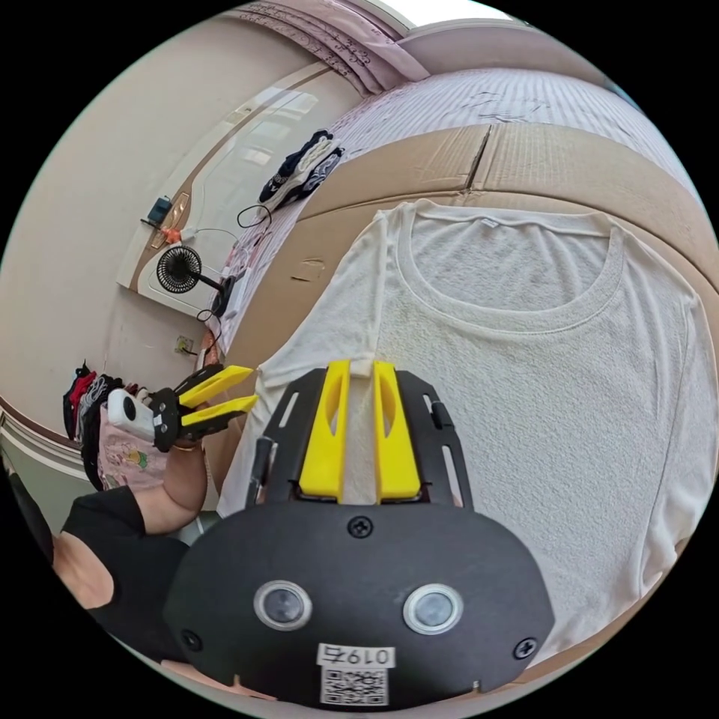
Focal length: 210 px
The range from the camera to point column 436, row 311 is 20.7 centimetres.
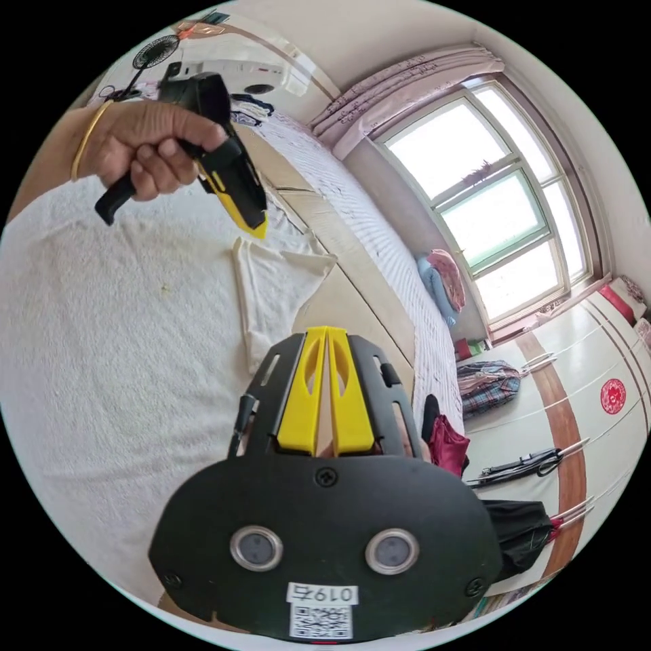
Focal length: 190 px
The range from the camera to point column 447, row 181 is 165.3 centimetres.
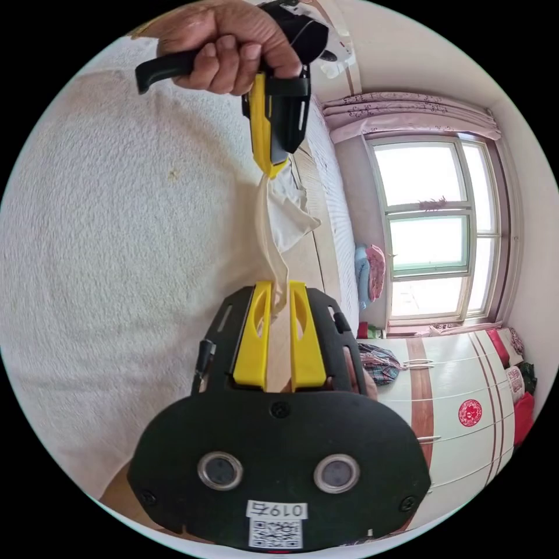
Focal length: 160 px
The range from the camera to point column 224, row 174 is 18.3 centimetres.
